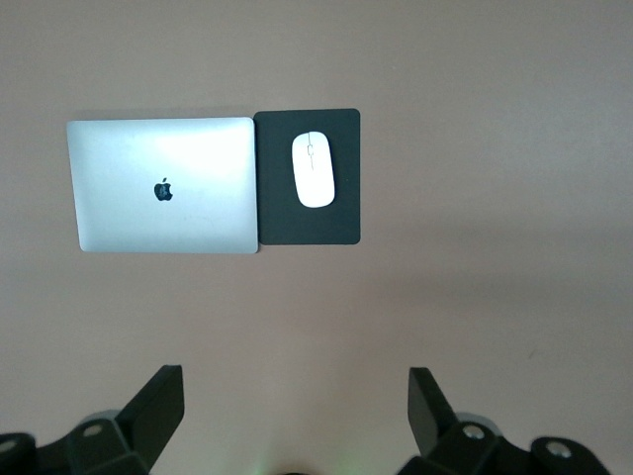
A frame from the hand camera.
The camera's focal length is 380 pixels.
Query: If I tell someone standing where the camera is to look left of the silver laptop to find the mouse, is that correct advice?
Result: no
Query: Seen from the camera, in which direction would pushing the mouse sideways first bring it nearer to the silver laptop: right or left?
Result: left
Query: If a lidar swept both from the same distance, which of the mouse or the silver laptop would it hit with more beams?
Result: the silver laptop
